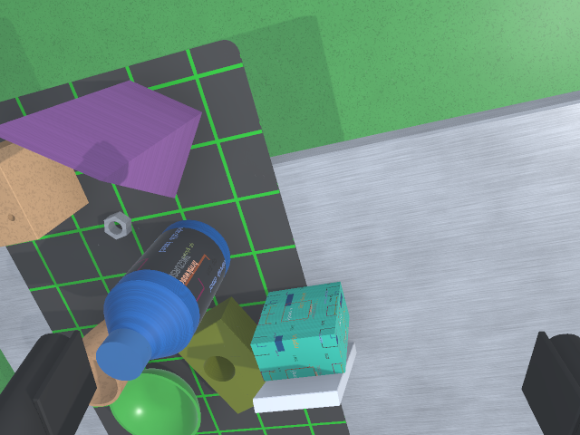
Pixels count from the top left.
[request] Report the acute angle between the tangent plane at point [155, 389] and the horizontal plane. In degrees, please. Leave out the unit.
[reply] 0
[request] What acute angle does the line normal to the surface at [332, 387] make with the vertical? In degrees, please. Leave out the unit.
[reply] 70
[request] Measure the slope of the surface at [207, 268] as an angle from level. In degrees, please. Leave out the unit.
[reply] 90
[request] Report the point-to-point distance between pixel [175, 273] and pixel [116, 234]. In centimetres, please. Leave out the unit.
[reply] 10.4
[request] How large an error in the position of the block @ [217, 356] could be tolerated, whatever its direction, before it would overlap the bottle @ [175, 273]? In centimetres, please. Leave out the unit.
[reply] 1.9
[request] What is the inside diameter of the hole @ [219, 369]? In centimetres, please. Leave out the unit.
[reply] 2.9
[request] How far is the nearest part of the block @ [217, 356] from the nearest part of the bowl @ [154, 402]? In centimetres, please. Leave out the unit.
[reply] 2.9
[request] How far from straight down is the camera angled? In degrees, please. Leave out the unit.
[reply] 26
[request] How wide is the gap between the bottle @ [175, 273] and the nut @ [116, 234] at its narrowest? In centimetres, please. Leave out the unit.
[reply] 2.5
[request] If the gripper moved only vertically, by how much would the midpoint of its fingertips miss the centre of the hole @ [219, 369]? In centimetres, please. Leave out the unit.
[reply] 24.9
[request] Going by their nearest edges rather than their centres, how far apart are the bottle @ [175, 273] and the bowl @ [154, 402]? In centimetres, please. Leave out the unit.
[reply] 8.8
